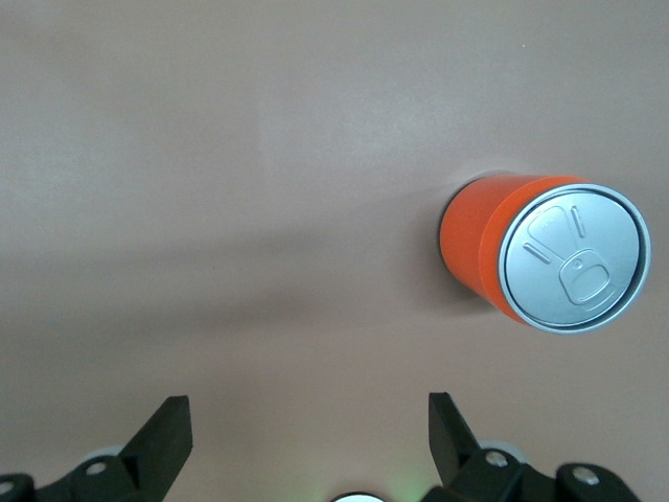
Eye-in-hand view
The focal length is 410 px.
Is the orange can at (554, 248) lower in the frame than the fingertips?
no
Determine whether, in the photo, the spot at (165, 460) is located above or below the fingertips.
below
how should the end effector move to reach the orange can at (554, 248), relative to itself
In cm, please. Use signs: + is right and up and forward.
[+24.3, +3.4, +26.4]
